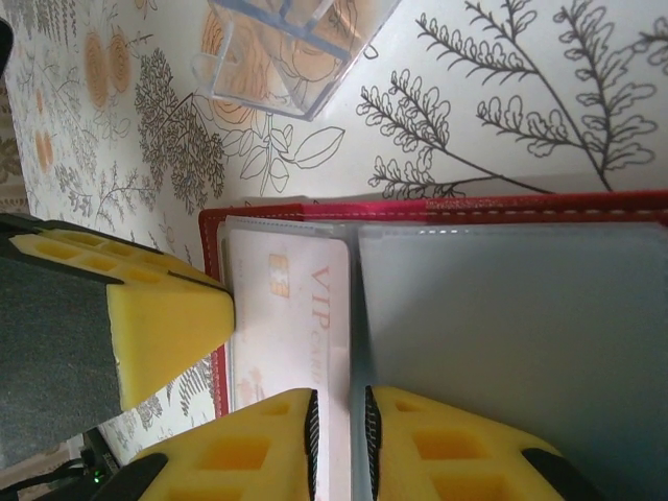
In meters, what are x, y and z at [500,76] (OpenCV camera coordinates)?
(0.028, -0.030, 0.070)

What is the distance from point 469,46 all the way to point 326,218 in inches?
2.03

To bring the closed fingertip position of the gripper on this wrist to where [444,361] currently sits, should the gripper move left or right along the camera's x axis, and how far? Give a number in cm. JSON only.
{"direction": "right", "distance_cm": 1.9}

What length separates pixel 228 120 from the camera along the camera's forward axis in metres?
0.136

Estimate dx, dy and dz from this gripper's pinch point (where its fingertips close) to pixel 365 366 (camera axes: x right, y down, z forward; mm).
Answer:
(5, -9, 0)

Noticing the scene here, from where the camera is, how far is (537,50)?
2.56 inches

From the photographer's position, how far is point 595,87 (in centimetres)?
6.0

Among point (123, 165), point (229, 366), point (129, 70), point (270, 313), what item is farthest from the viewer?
point (123, 165)

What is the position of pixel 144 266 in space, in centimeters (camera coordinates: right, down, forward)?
(-6.0, 0.5, 12.7)

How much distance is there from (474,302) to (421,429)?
0.024 m

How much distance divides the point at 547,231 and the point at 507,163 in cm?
1.5

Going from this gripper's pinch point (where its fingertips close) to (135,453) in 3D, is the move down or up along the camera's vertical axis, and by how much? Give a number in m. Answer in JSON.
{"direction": "down", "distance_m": 0.128}

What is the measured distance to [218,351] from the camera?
0.152 metres

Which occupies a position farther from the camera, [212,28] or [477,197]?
[212,28]

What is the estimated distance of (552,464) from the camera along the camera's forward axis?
5.8cm

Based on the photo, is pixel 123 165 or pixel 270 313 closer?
pixel 270 313

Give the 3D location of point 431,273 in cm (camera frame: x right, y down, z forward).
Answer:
(1.8, 0.4, 7.7)

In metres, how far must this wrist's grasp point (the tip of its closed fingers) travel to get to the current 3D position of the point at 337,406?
0.004

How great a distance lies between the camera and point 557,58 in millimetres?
63

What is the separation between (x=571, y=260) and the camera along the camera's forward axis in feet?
0.199

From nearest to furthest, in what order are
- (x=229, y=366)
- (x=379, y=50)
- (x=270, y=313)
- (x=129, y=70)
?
(x=379, y=50), (x=270, y=313), (x=229, y=366), (x=129, y=70)

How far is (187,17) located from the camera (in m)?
0.143

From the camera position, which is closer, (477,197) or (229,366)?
(477,197)

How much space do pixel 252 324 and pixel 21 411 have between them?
0.062 metres

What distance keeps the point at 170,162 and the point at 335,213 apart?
0.104m

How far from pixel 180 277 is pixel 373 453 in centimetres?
7.9

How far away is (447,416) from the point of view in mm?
74
